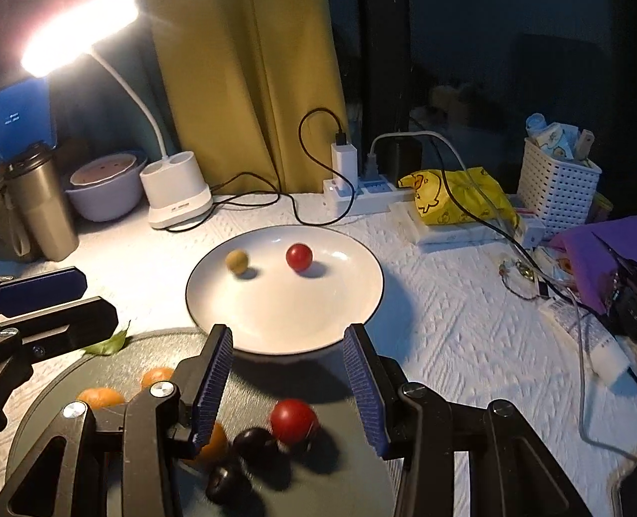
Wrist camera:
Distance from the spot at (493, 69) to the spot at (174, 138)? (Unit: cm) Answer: 55.5 centimeters.
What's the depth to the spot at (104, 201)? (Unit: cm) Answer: 37.5 centimeters.
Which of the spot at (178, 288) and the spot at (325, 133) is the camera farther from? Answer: The spot at (325, 133).
